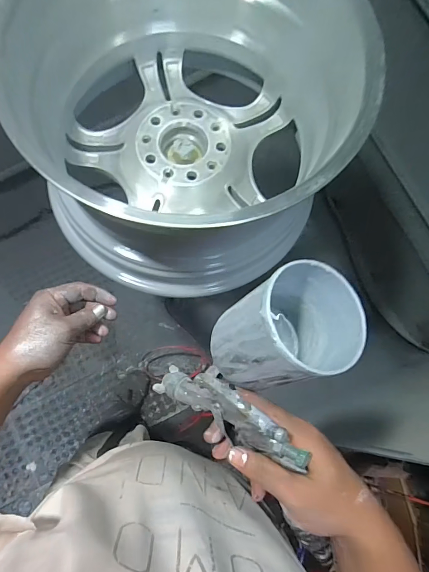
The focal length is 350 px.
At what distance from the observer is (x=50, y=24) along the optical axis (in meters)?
0.536

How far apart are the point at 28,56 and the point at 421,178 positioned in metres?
1.271

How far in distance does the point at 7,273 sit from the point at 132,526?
1.629 meters

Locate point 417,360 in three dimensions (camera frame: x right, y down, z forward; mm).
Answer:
(823, 332, 1509)

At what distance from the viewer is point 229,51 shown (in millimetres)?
693

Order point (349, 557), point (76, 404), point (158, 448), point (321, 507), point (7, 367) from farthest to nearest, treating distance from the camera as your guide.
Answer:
point (76, 404), point (158, 448), point (7, 367), point (349, 557), point (321, 507)

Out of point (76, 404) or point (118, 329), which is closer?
point (76, 404)

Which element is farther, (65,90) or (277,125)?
(277,125)

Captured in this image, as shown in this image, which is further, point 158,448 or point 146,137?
point 146,137

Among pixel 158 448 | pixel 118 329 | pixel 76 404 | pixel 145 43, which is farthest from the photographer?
pixel 118 329

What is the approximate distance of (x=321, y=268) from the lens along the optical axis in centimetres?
26.2

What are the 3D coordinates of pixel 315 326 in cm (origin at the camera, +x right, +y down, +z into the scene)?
(7.8, 3.7, 28.9)

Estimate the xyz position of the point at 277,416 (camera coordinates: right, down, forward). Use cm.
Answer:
(5.0, 11.0, 27.8)

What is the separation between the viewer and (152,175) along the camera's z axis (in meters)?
0.591

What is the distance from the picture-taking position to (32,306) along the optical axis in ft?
1.212

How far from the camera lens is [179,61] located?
71.5 centimetres

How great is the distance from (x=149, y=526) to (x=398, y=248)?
151.6 cm

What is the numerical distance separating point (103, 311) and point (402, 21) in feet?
4.185

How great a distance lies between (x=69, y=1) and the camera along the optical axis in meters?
0.551

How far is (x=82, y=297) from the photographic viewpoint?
40.9 cm

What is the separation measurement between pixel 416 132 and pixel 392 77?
0.183 meters

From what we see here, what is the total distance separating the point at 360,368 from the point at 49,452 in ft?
4.768

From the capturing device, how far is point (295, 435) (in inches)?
10.71
